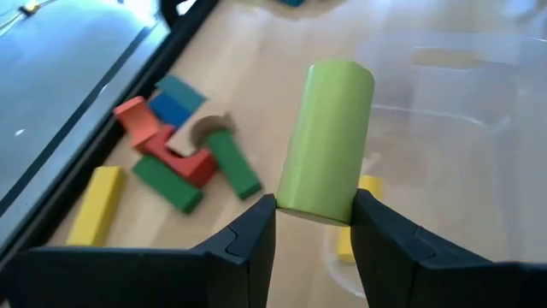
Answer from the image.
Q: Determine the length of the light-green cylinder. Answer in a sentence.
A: The real-world length of the light-green cylinder comes to approximately 61 mm.
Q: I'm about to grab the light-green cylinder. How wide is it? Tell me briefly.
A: The true width of the light-green cylinder is 27 mm.
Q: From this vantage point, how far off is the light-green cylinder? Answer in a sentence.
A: From where the picture was taken, the light-green cylinder is about 97 mm away.
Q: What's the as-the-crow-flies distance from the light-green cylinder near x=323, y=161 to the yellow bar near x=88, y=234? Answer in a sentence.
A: The 3D distance between the light-green cylinder near x=323, y=161 and the yellow bar near x=88, y=234 comes to 240 mm.
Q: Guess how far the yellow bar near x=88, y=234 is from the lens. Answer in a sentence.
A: The range from the camera to the yellow bar near x=88, y=234 is 240 mm.
